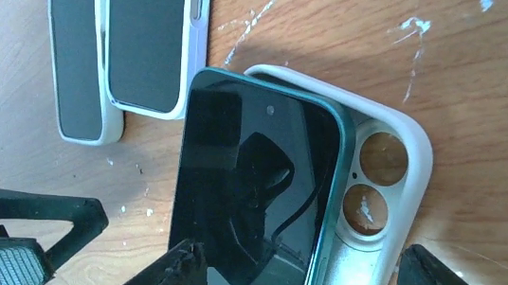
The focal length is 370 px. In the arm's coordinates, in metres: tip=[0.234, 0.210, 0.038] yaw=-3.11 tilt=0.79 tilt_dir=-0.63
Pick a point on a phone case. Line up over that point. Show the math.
Phone case: pixel (363, 260)
Going straight down, the gripper lands at: (362, 229)
Offset right in the picture ≈ 0.000 m
Offset up in the picture ≈ -0.010 m
Picture right, in the arm's axes = (cos(yaw), sin(yaw)) = (cos(-3.11), sin(-3.11)) = (-1.000, -0.032)
Picture up, in the arm's axes = (-sin(yaw), cos(yaw)) = (0.032, -1.000)
Move = offset right * picture right + offset up * picture up = 0.000 * (-1.000, -0.032) + (-0.010) * (0.032, -1.000) = (0.000, 0.010) m
Goal = tip + move = (0.234, 0.210) + (0.000, 0.010) = (0.234, 0.220) m
Length of the move = sqrt(0.000^2 + 0.010^2) = 0.010 m
Lined up to begin with (within 0.02 m)? 0.010 < 0.02, so yes
